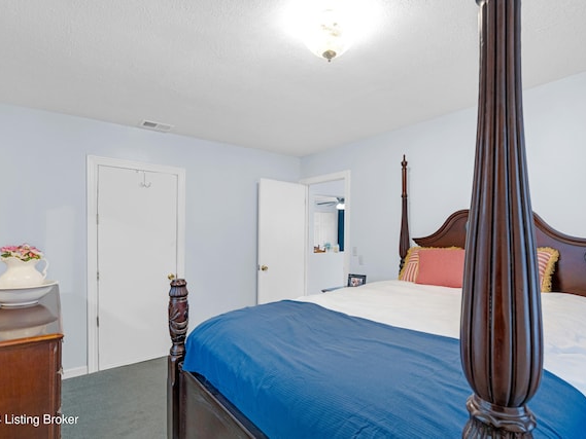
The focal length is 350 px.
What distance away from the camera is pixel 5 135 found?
2.87 m

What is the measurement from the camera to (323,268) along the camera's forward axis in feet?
19.8

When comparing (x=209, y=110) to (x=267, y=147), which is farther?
(x=267, y=147)

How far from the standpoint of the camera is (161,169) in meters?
3.64

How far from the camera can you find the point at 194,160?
390 centimetres

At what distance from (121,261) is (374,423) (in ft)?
10.3

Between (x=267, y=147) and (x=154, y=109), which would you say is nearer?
(x=154, y=109)

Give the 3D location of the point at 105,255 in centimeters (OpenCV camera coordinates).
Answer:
(-180, 35, 333)

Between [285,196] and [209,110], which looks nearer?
[209,110]

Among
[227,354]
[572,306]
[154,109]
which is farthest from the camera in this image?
[154,109]

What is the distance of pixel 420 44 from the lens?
1957 mm

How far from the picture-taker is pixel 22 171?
2.94m

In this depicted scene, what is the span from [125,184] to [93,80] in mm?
1222

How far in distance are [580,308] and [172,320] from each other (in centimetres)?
219

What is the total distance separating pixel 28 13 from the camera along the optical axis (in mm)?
1681

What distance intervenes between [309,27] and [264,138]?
7.24ft

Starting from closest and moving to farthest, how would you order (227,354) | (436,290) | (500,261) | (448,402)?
(500,261)
(448,402)
(227,354)
(436,290)

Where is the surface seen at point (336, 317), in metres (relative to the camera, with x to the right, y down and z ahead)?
(0.23, 0.52, 1.83)

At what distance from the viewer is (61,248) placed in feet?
10.2

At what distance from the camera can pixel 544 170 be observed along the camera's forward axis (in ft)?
8.34

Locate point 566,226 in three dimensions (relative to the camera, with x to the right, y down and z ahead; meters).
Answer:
(1.91, 0.05, 2.42)

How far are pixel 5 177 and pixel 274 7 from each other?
105 inches

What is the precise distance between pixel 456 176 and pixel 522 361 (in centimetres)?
280
